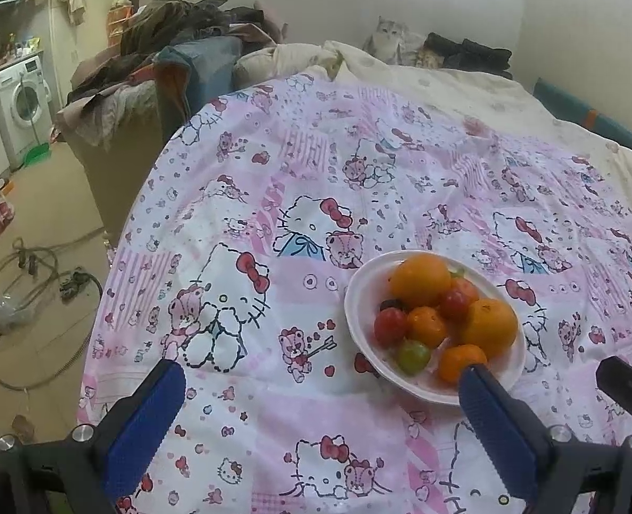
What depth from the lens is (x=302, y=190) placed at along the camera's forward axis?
0.460 m

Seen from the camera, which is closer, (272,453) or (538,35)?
(272,453)

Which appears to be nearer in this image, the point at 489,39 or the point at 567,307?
the point at 567,307

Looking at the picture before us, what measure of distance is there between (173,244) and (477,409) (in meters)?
0.351

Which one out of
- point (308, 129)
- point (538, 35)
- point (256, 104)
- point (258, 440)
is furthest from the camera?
point (538, 35)

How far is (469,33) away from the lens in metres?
1.301

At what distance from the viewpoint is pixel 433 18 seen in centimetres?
126.2

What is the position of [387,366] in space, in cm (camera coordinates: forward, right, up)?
(26.4, 6.2, -9.4)

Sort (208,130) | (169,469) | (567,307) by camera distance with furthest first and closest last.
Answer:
(208,130) → (567,307) → (169,469)

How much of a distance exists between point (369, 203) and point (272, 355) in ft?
0.856

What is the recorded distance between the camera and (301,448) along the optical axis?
0.682 ft

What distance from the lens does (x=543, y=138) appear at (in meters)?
0.841

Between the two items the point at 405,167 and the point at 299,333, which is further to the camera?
the point at 405,167

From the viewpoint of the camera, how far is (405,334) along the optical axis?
282 mm

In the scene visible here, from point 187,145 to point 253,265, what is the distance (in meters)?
0.235

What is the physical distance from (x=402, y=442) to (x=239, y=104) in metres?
0.535

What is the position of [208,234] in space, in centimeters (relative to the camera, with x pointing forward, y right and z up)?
(34.3, -11.8, 2.5)

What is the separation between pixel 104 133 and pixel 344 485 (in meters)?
0.793

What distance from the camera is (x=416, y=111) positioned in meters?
0.762

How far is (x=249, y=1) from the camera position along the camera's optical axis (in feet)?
3.621

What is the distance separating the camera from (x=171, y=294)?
292mm

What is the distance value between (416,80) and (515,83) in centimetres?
47.7

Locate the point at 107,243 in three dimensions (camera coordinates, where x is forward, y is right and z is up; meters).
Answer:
(1.021, -0.769, 0.057)
